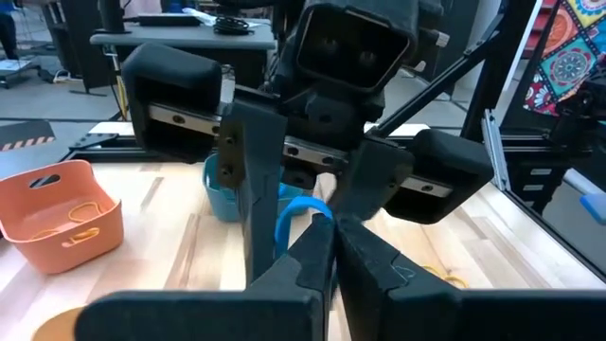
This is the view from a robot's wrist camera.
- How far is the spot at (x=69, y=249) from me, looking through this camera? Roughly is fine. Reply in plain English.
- The distance from the camera to the spot at (x=69, y=249) comes out to 318 millimetres.
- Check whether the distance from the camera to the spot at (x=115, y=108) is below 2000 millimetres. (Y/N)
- N
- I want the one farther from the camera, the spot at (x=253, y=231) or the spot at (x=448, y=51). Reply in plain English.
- Seen from the camera, of the spot at (x=253, y=231) and the spot at (x=448, y=51) the further one is the spot at (x=448, y=51).
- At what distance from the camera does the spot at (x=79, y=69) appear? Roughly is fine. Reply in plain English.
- Along the camera's viewing axis, the spot at (x=79, y=69) is 3362 millimetres out.
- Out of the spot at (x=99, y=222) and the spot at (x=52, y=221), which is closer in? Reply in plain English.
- Between the spot at (x=99, y=222) and the spot at (x=52, y=221), the one closer to the camera is the spot at (x=99, y=222).
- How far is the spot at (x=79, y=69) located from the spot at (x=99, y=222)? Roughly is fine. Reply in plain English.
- The segment joining the spot at (x=79, y=69) and the spot at (x=99, y=222) has a length of 3986 millimetres.
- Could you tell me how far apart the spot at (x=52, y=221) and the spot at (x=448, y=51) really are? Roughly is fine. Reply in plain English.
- The distance from the spot at (x=52, y=221) to the spot at (x=448, y=51) is 3978 millimetres.
